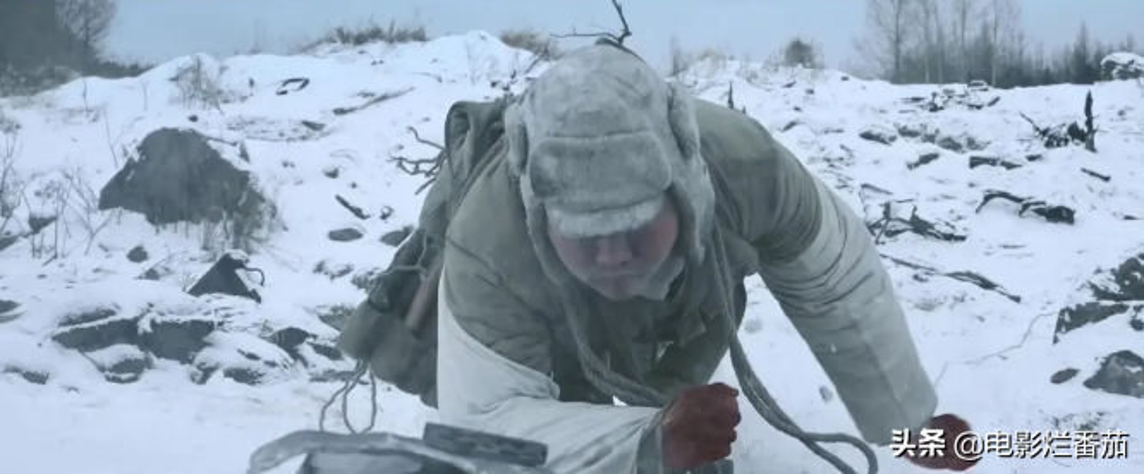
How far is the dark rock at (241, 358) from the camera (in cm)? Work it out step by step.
Endpoints: (193, 358), (293, 360)
True size ≈ 31.1 cm
Size in the image = √((293 − 193)² + (360 − 358)²) = 100 px
Focal length ≈ 1090 px
Distance from the camera = focal length × true size ÷ size in the image = 1090 × 31.1 ÷ 100 = 339.0 cm
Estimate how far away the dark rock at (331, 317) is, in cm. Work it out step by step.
Endpoints: (311, 309), (355, 309)
True size ≈ 17.5 cm
Size in the image = 355 − 311 = 44 px
Distance from the camera = focal length × true size ÷ size in the image = 1090 × 17.5 ÷ 44 = 433.5 cm
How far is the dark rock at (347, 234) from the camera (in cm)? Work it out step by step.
Endpoints: (328, 237), (362, 232)
True size ≈ 17.3 cm
Size in the image = √((362 − 328)² + (237 − 232)²) = 34 px
Distance from the camera = focal length × true size ÷ size in the image = 1090 × 17.3 ÷ 34 = 554.6 cm
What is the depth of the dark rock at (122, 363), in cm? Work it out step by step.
Endpoints: (83, 353), (153, 364)
True size ≈ 20.6 cm
Size in the image = √((153 − 83)² + (364 − 353)²) = 71 px
Distance from the camera = focal length × true size ÷ size in the image = 1090 × 20.6 ÷ 71 = 316.3 cm
